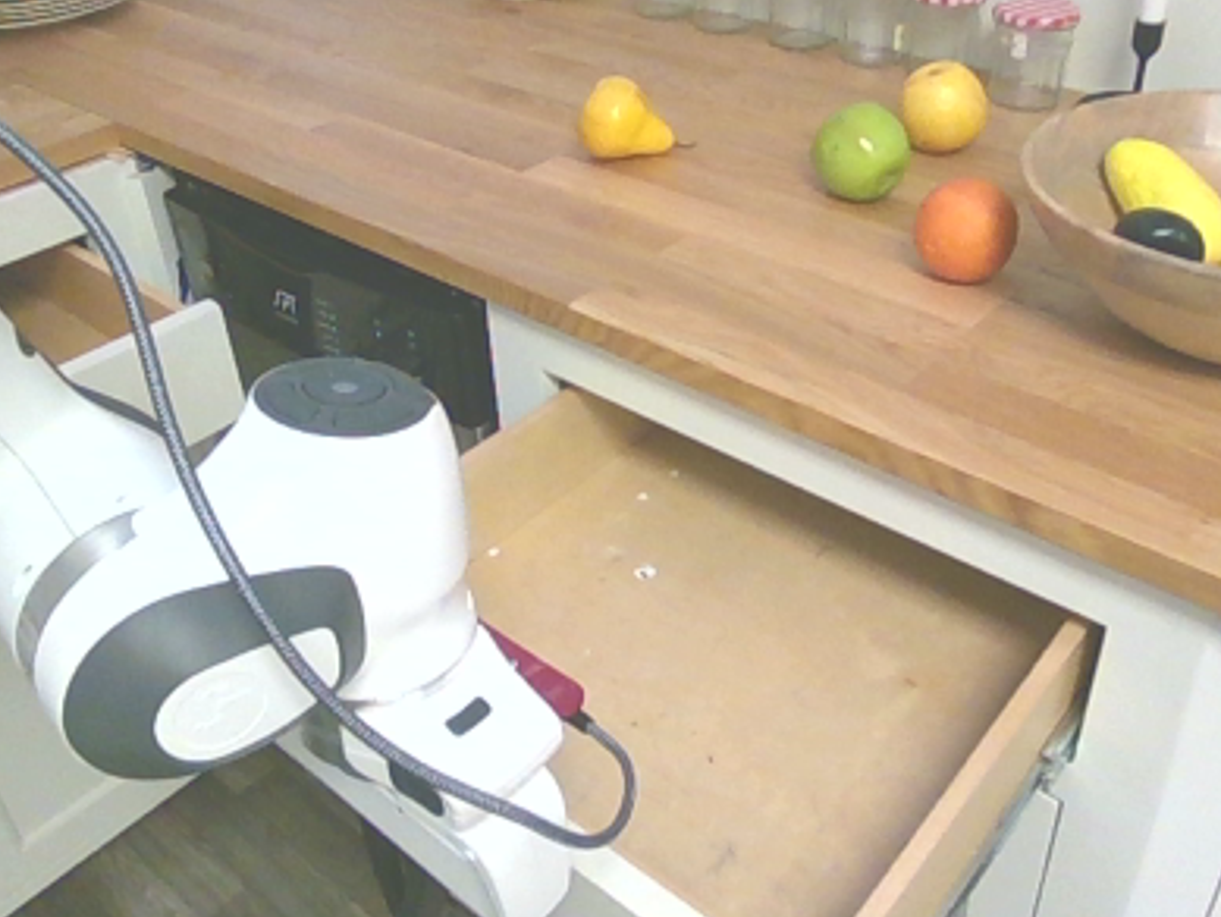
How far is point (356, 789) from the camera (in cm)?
59.9
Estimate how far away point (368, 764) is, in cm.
52.4
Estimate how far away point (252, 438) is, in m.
0.46
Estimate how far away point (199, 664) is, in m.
0.42
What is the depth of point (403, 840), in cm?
58.0
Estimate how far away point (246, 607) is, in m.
0.44
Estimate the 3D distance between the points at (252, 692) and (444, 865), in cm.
16.3
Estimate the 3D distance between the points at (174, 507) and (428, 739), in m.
0.15
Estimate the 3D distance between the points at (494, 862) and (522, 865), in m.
0.02
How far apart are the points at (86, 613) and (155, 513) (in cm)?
4.3
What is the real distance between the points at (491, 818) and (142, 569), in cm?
18.7
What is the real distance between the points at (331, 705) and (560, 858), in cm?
12.6
